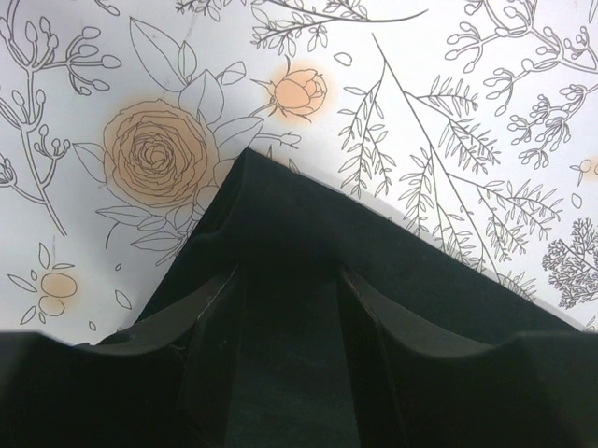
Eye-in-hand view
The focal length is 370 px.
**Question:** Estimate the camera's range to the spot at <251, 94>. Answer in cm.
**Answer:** 13

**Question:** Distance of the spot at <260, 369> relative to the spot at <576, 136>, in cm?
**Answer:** 18

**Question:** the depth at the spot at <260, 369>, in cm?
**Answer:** 17

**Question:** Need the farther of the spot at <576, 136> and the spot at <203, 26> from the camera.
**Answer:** spot at <576, 136>

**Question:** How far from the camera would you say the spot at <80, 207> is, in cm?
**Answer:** 13

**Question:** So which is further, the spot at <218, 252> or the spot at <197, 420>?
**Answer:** spot at <218, 252>

